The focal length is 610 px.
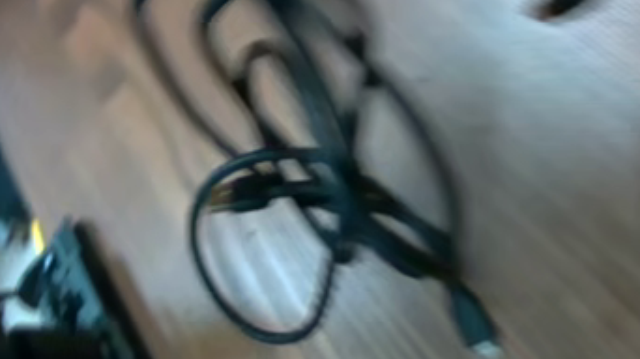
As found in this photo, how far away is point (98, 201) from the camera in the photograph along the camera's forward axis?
560 mm

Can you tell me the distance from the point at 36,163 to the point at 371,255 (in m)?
0.429

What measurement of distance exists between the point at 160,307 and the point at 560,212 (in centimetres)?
31.4

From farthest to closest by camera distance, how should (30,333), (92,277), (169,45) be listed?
1. (169,45)
2. (92,277)
3. (30,333)

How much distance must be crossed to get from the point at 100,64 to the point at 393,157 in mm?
357

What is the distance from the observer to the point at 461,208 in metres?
0.328

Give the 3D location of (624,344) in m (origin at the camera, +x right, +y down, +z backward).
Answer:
(0.140, 0.076, -0.259)

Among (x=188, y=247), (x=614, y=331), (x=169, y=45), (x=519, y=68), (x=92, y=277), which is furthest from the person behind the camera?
(x=169, y=45)

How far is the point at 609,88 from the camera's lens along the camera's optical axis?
292mm

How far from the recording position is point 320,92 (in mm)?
210

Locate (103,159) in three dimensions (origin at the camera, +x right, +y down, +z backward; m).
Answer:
(-0.190, -0.016, -0.567)

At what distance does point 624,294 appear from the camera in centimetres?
26.4

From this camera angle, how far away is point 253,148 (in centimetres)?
44.5

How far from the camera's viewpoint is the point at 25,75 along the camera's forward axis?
2.294ft

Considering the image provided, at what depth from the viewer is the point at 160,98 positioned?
0.531m

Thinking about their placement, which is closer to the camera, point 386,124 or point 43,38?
point 386,124

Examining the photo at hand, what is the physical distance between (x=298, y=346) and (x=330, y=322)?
0.029 metres

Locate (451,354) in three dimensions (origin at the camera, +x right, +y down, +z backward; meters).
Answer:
(0.071, 0.094, -0.313)

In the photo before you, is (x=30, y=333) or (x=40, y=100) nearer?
(x=30, y=333)

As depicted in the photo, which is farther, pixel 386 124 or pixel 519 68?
pixel 386 124

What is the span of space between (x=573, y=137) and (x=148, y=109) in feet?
1.197

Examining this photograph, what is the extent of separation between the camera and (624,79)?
0.288m

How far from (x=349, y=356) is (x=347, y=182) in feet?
0.551
